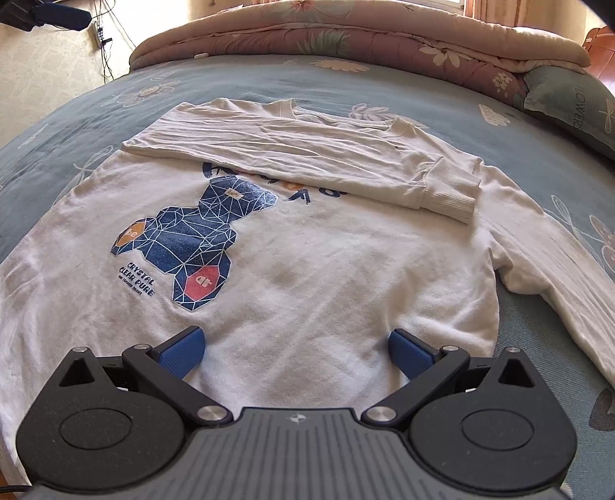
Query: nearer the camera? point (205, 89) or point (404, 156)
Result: point (404, 156)
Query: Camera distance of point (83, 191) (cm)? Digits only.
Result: 24.5
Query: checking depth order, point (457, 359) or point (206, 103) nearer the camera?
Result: point (457, 359)
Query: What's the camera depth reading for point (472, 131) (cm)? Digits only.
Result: 33.5
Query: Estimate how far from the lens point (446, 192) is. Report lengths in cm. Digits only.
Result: 20.1
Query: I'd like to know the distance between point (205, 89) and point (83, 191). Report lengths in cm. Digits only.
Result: 34.2
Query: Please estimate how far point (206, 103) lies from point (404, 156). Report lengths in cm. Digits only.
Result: 31.9
